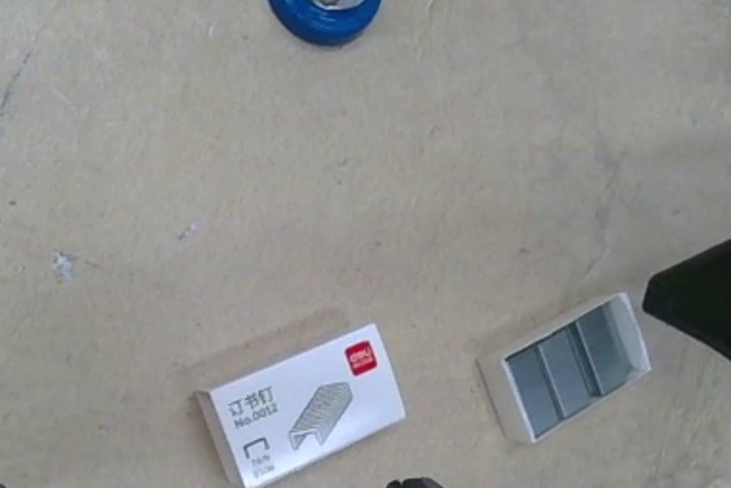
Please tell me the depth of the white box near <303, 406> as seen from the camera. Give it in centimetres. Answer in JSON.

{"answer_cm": 23.1}

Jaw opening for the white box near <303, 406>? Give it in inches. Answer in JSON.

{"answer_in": 1.2}

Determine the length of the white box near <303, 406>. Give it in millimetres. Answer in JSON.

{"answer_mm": 57}

